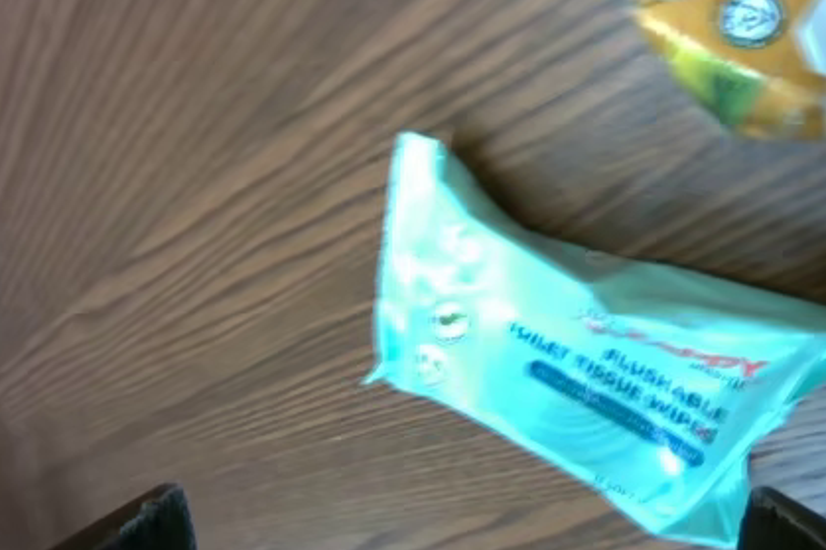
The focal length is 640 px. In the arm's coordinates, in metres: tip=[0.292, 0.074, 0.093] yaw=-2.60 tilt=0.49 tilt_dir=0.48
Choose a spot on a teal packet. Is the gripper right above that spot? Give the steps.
Teal packet: pixel (635, 365)
Where the gripper would land: (614, 317)
Gap right in the picture ≈ 0.007 m
Gap up in the picture ≈ -0.012 m
Picture right, in the arm's axes = (cos(yaw), sin(yaw)) = (cos(-2.60), sin(-2.60)) = (-0.857, -0.516)
Picture up, in the arm's axes = (-sin(yaw), cos(yaw)) = (0.516, -0.857)
Move = gap right · picture right + gap up · picture up = 0.007 · (-0.857, -0.516) + (-0.012) · (0.516, -0.857) = (-0.012, 0.007) m
New position = tip + move = (0.292, 0.074) + (-0.012, 0.007) = (0.280, 0.081) m
Length of the move = √((-0.012)² + 0.007²) = 0.014 m
Lined up (within 0.02 m)? 0.014 < 0.02, so yes
